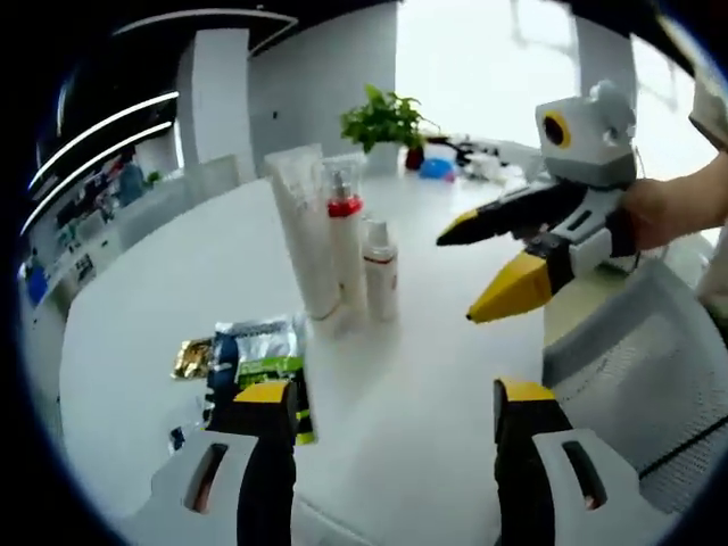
| camera-nearest of the surface at (x=374, y=377) and the surface at (x=531, y=320) | the surface at (x=374, y=377) |
| distance camera to the surface at (x=590, y=296) | 1.398 m |
| the surface at (x=377, y=350) observed depth | 0.239 m |
| distance from the surface at (x=374, y=377) to the surface at (x=405, y=353) | 0.041 m |
| camera-to-surface at (x=405, y=353) distance | 0.237 m |
